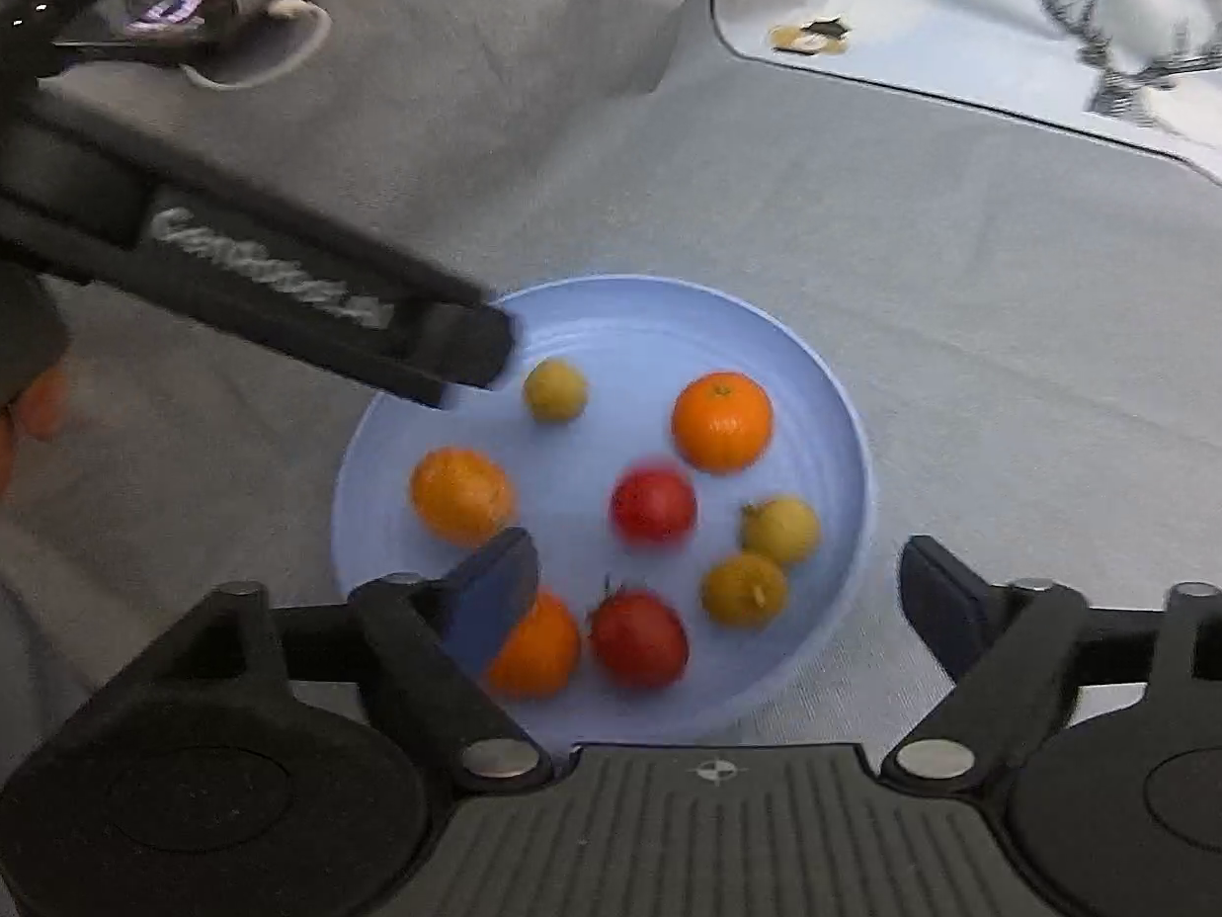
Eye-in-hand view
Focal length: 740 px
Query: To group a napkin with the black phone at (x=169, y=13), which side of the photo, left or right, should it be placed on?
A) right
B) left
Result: B
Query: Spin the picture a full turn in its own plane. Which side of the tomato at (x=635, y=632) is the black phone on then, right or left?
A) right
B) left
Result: B
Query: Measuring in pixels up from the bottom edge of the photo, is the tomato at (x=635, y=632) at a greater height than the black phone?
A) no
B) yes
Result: A
